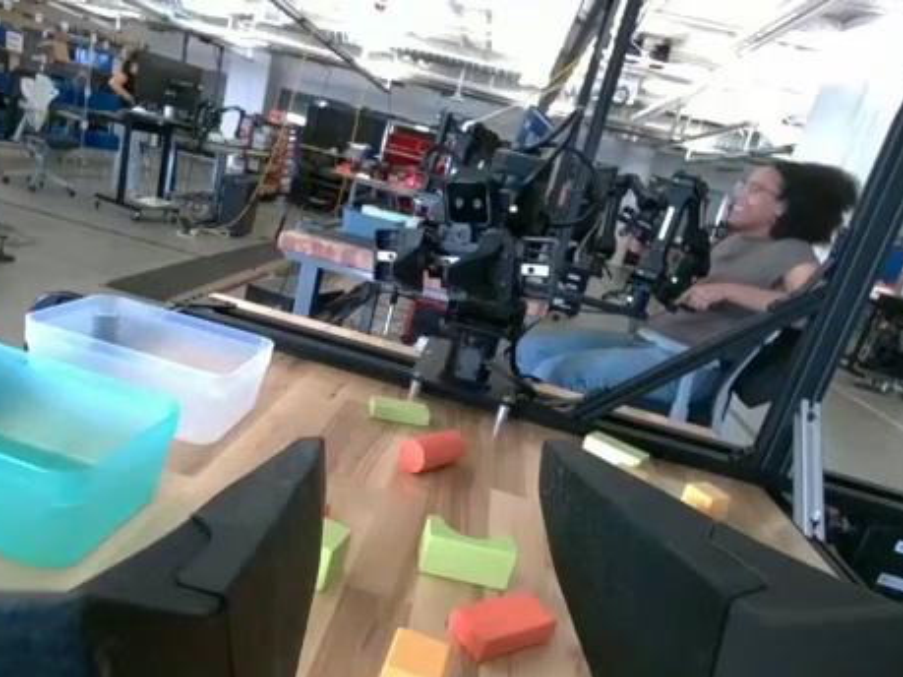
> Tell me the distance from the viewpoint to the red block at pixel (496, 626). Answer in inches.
14.6
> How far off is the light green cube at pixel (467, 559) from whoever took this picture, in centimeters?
42.3
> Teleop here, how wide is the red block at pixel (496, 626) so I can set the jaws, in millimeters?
31
